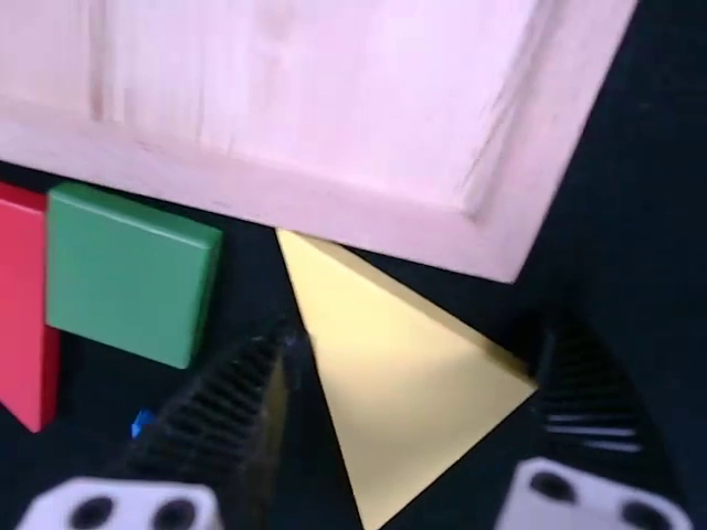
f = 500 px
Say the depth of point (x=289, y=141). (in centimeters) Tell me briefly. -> In camera coordinates, point (x=289, y=141) has a depth of 10 cm.
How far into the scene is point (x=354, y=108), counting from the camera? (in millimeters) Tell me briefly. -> Point (x=354, y=108) appears at a camera distance of 92 mm.
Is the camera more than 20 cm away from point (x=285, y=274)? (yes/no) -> No
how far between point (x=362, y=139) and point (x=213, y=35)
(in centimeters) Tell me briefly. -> The distance from point (x=362, y=139) to point (x=213, y=35) is 3 cm.
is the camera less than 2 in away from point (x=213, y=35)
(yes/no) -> No
